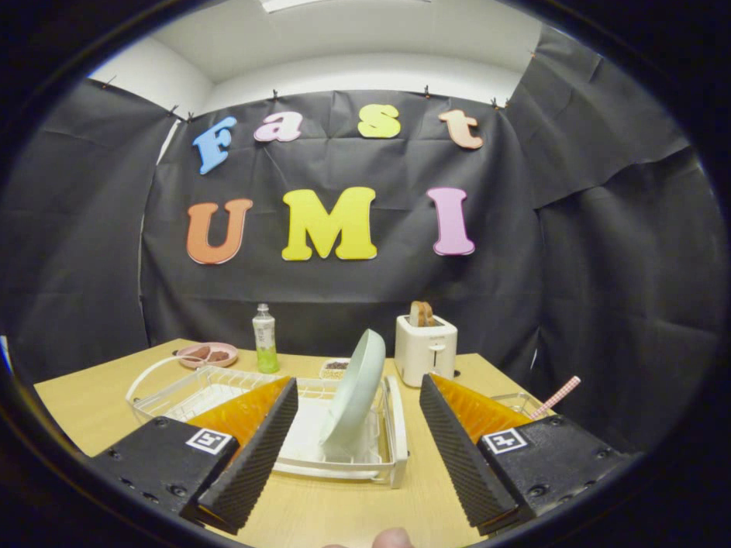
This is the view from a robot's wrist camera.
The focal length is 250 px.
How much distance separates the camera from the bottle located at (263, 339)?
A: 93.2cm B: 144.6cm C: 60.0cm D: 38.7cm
C: 60.0cm

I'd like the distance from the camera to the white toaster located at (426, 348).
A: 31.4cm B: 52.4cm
B: 52.4cm

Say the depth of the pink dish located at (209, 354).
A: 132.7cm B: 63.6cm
B: 63.6cm

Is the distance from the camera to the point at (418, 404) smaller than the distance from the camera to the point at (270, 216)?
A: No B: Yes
B: Yes

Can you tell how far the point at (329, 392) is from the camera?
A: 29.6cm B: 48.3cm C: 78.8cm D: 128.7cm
B: 48.3cm

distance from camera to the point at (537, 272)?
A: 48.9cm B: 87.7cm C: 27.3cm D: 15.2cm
B: 87.7cm

